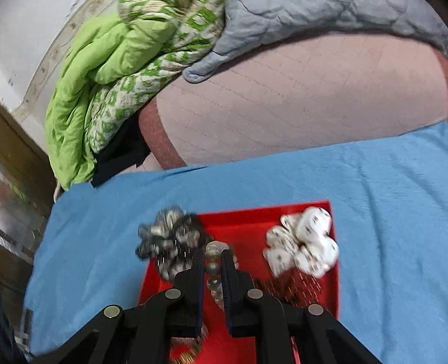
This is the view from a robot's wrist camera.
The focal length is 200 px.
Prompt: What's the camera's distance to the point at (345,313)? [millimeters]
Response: 143 mm

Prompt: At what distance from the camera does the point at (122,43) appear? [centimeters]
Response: 31.1 cm

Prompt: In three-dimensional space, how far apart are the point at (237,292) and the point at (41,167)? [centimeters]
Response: 125.3 cm

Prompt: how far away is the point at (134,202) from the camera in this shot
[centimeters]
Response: 40.3 cm

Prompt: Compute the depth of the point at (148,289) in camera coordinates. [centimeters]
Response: 22.5 cm

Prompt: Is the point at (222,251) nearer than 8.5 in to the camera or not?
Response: yes

